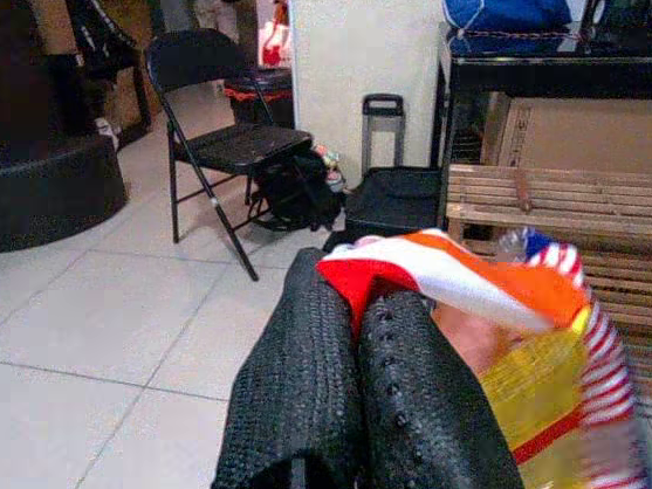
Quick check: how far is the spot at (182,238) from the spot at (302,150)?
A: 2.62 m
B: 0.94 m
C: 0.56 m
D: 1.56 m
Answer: C
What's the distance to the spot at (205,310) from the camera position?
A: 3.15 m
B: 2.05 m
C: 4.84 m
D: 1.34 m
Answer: D
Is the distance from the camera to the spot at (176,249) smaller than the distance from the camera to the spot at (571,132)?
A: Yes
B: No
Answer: B
